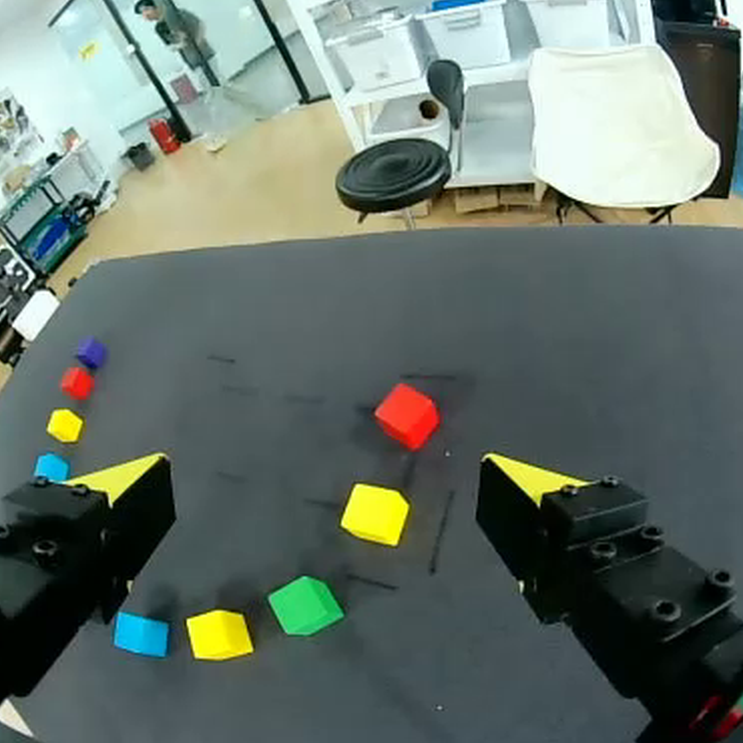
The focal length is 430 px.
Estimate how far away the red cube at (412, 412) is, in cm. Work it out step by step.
True span ≈ 3.8 cm
Edges: (389, 435), (429, 396)
Span in the image = √((429 − 389)² + (435 − 396)²) = 56 px
Distance from the camera = focal length × true span / span in the image = 430 × 3.8 / 56 = 29.2 cm
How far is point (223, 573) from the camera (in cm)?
26.8
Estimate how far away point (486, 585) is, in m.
0.203
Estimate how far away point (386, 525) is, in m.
0.229
